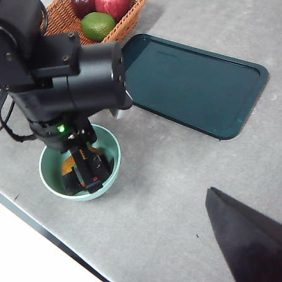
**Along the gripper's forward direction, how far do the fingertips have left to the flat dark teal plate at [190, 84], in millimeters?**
394 millimeters.

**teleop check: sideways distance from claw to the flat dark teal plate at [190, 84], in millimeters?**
Right 158 millimeters.

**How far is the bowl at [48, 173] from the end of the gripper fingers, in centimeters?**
31.1 centimeters.

